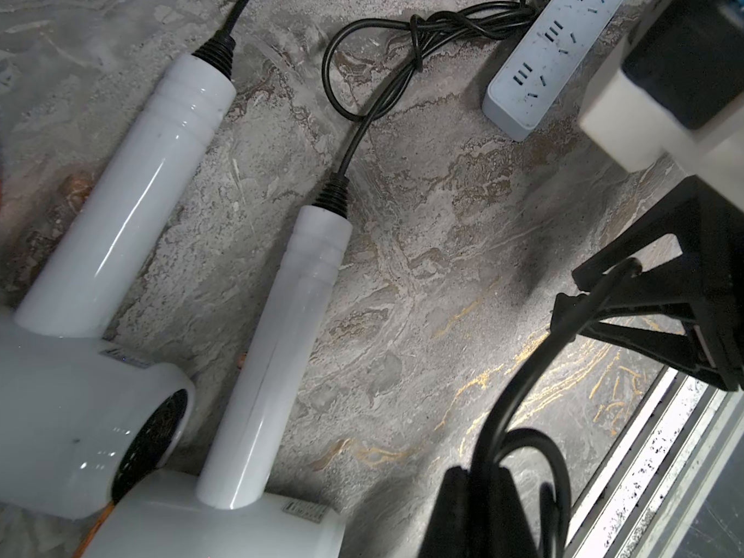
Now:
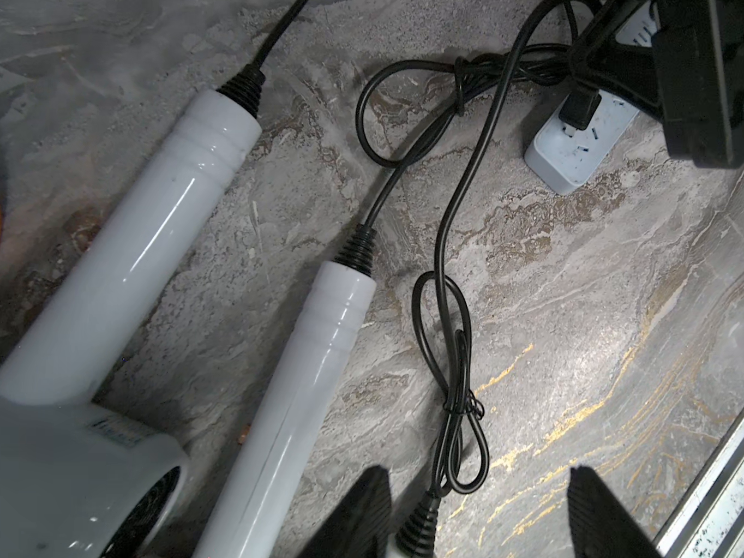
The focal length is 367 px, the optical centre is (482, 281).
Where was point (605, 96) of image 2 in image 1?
[550, 46]
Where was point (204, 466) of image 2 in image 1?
[209, 397]
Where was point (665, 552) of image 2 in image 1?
[625, 452]
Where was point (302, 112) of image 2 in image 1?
[272, 75]
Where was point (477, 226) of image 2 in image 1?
[442, 173]
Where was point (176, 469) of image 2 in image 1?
[183, 392]
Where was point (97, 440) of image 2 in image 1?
[113, 362]
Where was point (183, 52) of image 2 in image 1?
[156, 23]
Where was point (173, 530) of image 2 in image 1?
[185, 453]
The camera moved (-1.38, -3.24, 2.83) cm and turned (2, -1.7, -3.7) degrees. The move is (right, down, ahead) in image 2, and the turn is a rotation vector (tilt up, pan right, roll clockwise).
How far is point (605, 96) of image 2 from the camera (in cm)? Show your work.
Same point in image 1: (550, 46)
Lens distortion: small, but non-square pixels can throw off triangulation
Estimated depth ≈ 24.4 cm
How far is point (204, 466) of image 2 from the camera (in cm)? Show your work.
Same point in image 1: (209, 397)
Lens distortion: small, but non-square pixels can throw off triangulation
Estimated depth ≈ 21.0 cm
